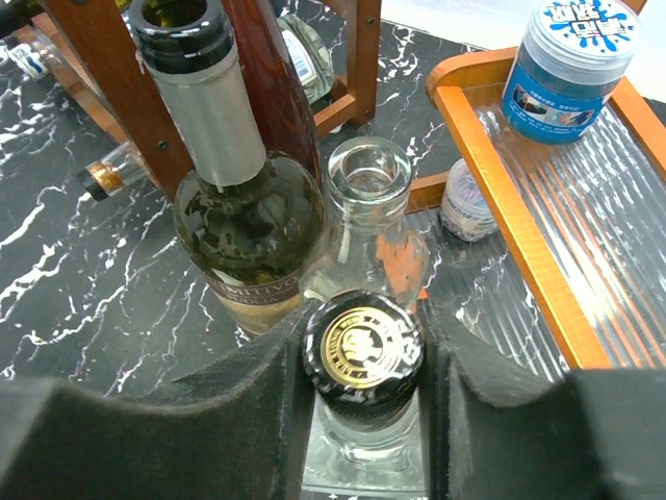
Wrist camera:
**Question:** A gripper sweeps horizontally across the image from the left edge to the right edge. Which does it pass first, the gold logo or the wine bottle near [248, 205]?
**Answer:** the wine bottle

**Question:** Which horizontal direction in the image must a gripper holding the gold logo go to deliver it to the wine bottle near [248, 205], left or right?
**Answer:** left

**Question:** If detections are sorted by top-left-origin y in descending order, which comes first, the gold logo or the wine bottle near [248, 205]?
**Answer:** the gold logo

